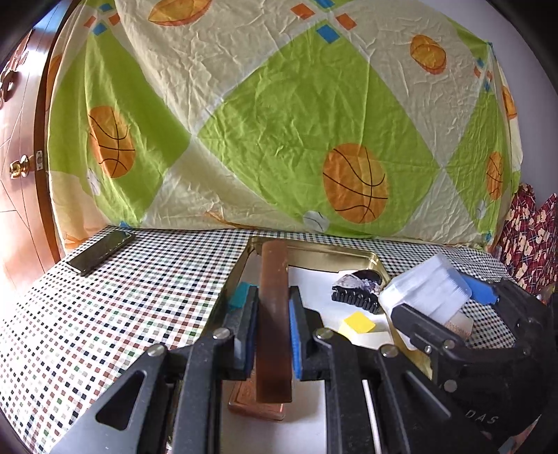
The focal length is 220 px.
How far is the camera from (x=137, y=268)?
295 mm

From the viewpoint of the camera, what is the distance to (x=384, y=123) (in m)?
0.33

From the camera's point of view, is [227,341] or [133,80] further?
[133,80]

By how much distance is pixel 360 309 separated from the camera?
0.25 m

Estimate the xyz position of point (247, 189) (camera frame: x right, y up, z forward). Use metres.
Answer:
(-0.049, 0.096, 0.403)

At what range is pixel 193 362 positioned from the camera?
0.201 feet

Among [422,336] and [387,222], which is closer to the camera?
[422,336]

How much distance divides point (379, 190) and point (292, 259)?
0.789 ft

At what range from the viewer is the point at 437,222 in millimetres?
433

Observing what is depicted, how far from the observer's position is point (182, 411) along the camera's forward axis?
4.0cm

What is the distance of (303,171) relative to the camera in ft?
1.22

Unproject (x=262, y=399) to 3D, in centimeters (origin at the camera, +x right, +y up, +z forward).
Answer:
(-0.4, -7.1, 7.5)

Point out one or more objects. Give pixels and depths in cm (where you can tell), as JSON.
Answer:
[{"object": "black phone", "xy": [101, 251], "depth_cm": 30.8}, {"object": "yellow block", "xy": [359, 323], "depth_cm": 19.8}, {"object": "basketball-print sheet", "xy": [279, 115], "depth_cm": 32.7}, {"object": "brown comb", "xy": [274, 314], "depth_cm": 10.2}, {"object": "gold tin tray", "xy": [335, 257], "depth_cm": 31.7}, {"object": "wooden door", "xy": [17, 168]}]

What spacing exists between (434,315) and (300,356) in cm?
11.0

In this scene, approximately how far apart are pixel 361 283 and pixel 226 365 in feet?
0.74

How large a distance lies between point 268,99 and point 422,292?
14.05 inches

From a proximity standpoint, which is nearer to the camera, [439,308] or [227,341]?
[227,341]

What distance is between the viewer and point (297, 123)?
33.4cm
